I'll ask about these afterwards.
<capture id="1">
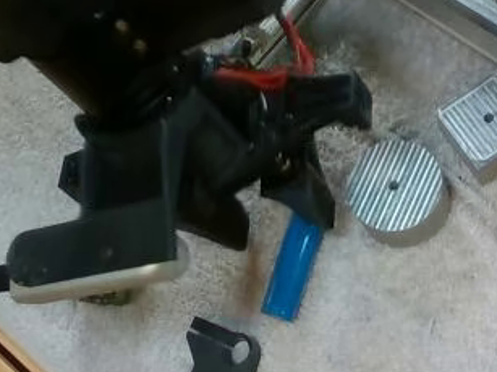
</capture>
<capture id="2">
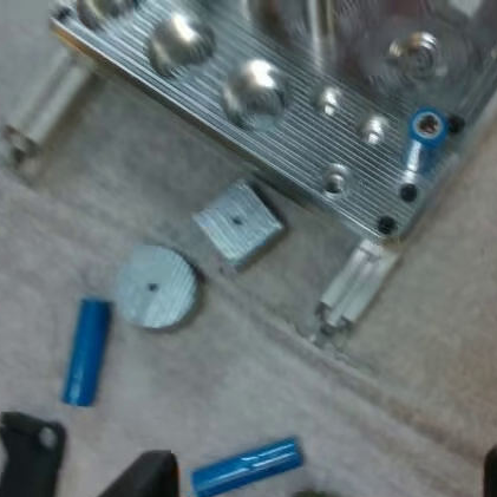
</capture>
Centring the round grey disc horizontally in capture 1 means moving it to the left.
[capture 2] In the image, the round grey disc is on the left.
